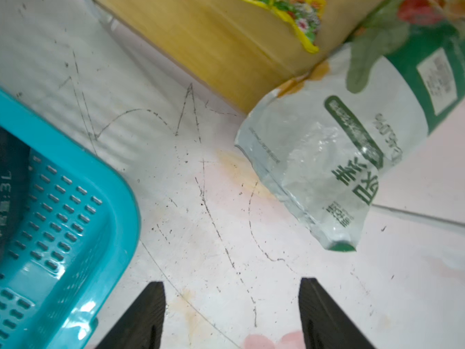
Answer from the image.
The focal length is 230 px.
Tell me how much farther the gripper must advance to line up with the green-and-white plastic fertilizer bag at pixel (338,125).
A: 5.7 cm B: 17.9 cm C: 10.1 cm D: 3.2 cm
C
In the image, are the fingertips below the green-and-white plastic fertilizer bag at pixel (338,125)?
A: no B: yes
B
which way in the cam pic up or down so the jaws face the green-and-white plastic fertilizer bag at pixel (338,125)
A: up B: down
A
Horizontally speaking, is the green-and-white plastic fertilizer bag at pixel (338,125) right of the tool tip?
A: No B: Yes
B
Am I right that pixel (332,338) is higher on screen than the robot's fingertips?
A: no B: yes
A
